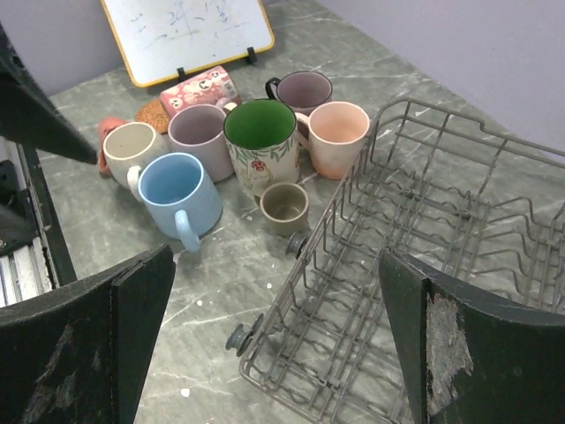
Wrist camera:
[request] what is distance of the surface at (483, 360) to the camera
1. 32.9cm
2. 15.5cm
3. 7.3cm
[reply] 3. 7.3cm
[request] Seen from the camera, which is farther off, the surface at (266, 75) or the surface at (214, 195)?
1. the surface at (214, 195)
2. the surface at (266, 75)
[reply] 2. the surface at (266, 75)
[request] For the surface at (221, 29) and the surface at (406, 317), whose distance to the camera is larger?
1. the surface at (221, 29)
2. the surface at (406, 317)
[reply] 1. the surface at (221, 29)
